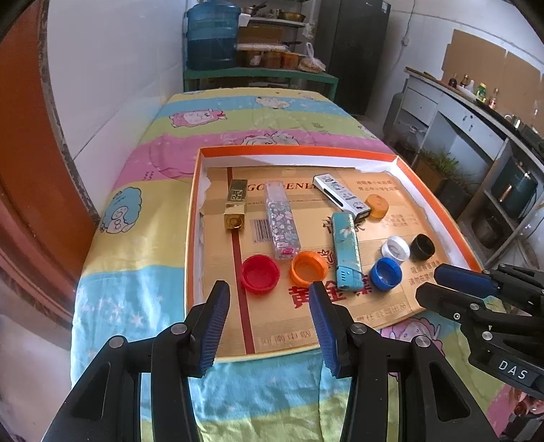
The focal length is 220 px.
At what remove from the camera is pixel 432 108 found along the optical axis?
3.213 ft

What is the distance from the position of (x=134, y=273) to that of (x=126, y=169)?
18.6cm

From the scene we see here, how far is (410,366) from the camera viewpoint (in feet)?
0.183

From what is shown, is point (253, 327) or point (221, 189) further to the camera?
point (221, 189)

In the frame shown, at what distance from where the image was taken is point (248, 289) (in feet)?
0.530

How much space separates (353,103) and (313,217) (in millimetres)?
2362

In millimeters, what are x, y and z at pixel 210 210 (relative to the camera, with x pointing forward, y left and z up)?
(215, 62, 11)

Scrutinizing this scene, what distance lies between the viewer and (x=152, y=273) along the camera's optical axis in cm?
16.3

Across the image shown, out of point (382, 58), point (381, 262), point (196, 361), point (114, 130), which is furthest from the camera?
point (382, 58)

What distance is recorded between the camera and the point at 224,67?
87.9cm

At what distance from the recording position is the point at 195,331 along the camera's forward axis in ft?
0.246

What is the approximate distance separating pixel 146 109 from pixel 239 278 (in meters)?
0.424

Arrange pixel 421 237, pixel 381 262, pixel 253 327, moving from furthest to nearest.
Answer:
pixel 421 237 > pixel 381 262 > pixel 253 327

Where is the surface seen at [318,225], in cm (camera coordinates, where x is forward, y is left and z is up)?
(21.7, -4.6, -0.5)

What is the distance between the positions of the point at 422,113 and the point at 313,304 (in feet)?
5.138

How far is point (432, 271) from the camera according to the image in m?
0.195

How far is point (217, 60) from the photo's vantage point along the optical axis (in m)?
0.848

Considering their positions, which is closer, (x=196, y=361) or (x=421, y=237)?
(x=196, y=361)

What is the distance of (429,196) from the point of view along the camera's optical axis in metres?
0.247

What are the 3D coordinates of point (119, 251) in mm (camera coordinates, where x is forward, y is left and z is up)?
(174, 147, -28)

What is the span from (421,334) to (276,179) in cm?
23.3

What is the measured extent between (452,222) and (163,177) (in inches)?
14.76

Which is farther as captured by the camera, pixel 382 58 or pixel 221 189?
pixel 382 58
